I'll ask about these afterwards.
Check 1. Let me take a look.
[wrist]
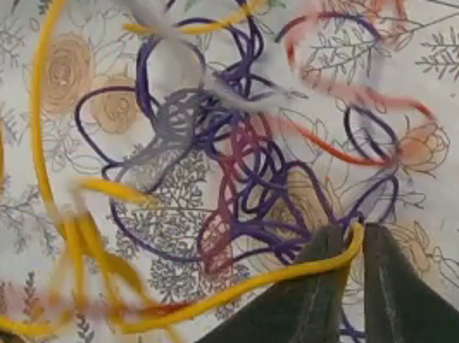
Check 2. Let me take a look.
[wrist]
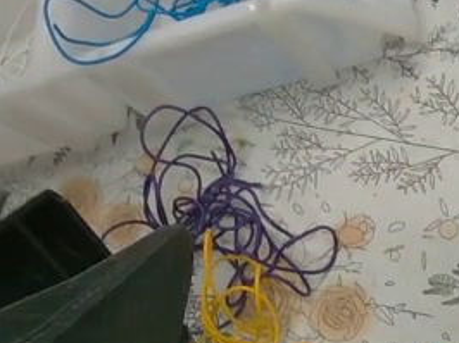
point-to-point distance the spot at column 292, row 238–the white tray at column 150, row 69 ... 11.0 centimetres
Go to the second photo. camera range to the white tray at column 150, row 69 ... 34.8 centimetres
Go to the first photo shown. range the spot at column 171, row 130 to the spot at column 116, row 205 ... 4.3 centimetres
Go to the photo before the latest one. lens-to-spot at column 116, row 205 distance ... 30.2 centimetres
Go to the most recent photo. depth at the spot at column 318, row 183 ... 34.7 centimetres
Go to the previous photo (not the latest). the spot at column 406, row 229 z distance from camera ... 22.1 centimetres
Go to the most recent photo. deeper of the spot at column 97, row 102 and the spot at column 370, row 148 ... The spot at column 97, row 102
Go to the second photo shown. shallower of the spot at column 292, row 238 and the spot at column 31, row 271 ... The spot at column 31, row 271
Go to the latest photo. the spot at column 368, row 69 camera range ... 35.5 centimetres
